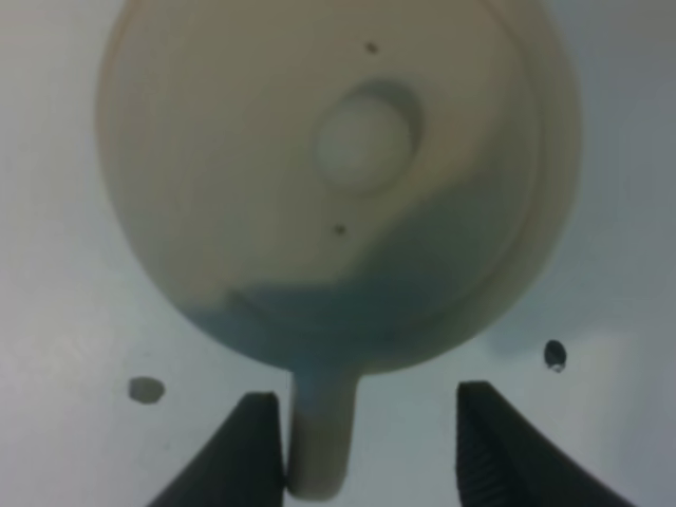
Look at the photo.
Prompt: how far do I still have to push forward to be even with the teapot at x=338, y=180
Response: Roughly 2.1 inches.

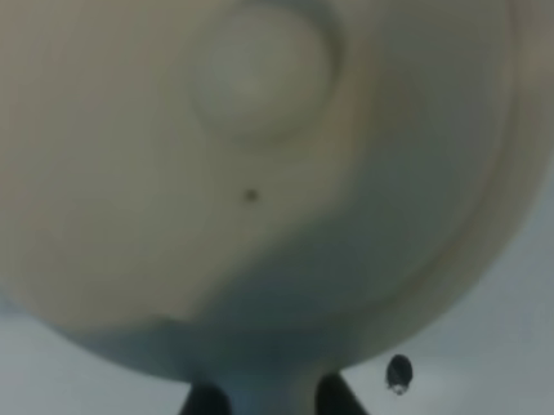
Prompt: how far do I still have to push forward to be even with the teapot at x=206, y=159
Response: Roughly 1.9 inches.

